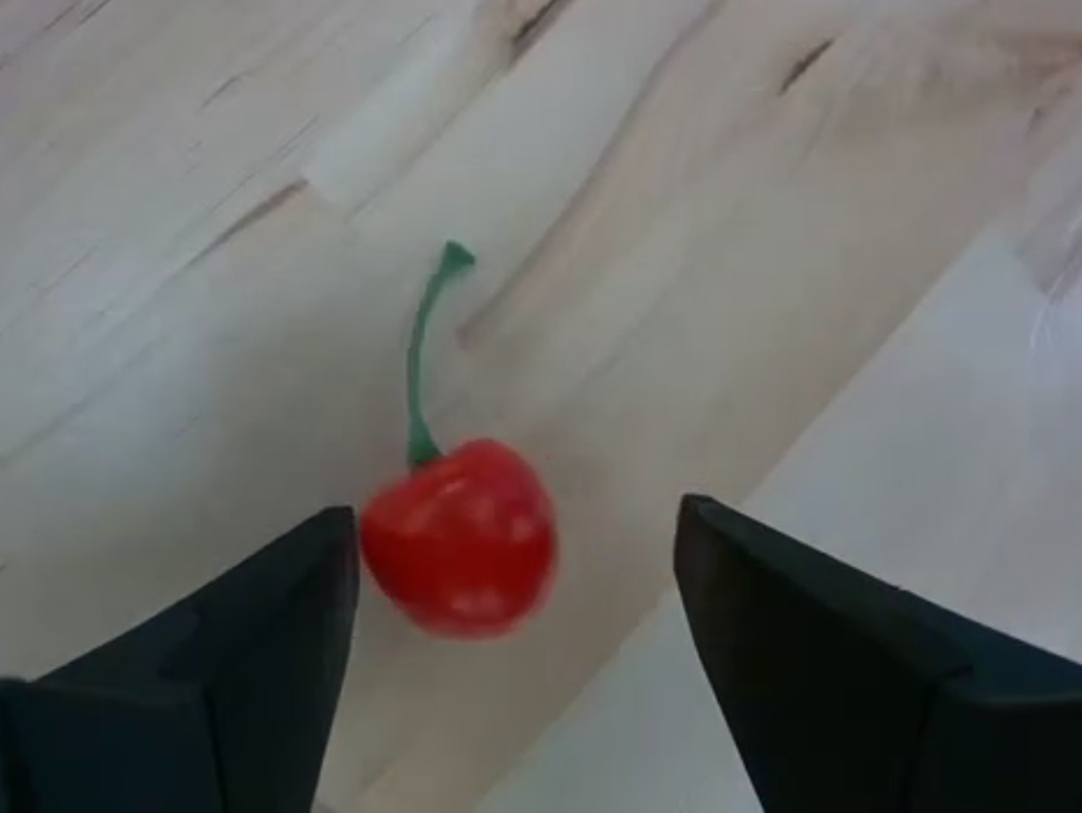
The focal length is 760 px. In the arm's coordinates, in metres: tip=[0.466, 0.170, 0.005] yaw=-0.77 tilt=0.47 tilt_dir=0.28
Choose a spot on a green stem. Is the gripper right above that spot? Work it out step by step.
Green stem: at (416, 382)
Going straight down, the gripper lands at: (511, 534)
Error right in the image ≈ -0.014 m
Error up in the image ≈ 0.023 m
Image right, in the arm's axes = (cos(yaw), sin(yaw)) = (cos(-0.77), sin(-0.77)) = (0.718, -0.696)
Image up, in the arm's axes = (-sin(yaw), cos(yaw)) = (0.696, 0.718)
Move = error right * image right + error up * image up = -0.014 * (0.718, -0.696) + 0.023 * (0.696, 0.718) = (0.006, 0.026) m
New position = tip + move = (0.466, 0.170) + (0.006, 0.026) = (0.472, 0.196) m
Distance to move = sqrt(0.006^2 + 0.026^2) = 0.027 m
Lined up (within 0.02 m)? 0.027 >= 0.02, so no
